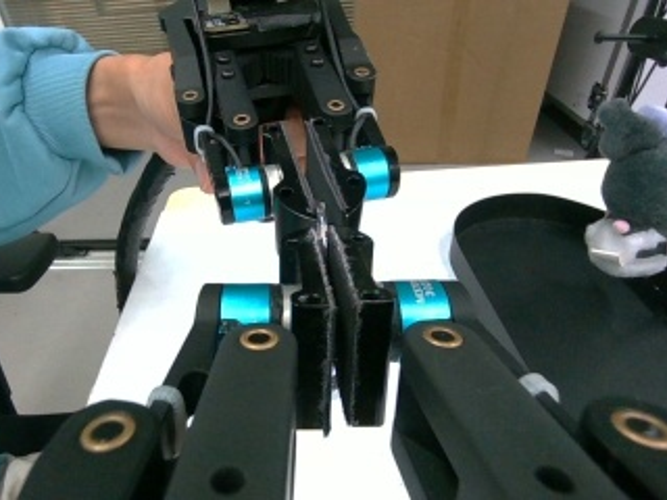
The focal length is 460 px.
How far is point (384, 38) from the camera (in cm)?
170.2
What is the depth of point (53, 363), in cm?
121.6
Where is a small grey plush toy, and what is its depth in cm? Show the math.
Position in the image: (659, 151)
Edge pixels: (647, 273), (659, 109)
Apparent size = sqrt((659 - 647)**2 + (273 - 109)**2) = 164 px
Actual size ~ 11.3 cm
Depth = focal length * actual size / apparent size = 460 * 11.3 / 164 = 31.7 cm
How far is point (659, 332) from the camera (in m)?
0.331
